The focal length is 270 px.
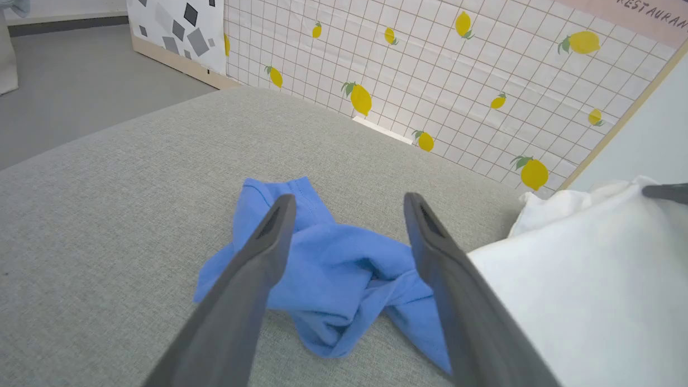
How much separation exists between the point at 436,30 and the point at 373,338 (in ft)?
2.707

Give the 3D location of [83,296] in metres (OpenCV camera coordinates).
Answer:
(-0.167, 0.066, 0.168)

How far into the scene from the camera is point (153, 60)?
126.7 cm

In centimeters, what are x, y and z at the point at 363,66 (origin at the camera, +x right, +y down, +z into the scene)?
(6.3, -41.8, 87.9)

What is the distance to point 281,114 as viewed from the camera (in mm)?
406

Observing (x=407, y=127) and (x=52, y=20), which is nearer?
(x=407, y=127)

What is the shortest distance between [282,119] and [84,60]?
1395 mm

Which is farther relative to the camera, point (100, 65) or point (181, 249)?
point (100, 65)

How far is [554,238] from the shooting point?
25.0cm

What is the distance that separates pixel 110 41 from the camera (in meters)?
1.316

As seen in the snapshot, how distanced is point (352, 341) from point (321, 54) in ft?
3.068

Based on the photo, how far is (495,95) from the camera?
2.563 feet

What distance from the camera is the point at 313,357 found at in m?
0.174

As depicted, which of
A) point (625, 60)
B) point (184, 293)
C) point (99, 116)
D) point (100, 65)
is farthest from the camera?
point (100, 65)

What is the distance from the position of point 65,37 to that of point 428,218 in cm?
199.6

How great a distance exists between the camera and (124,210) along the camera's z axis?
0.220 m

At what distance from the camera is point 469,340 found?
0.068 m
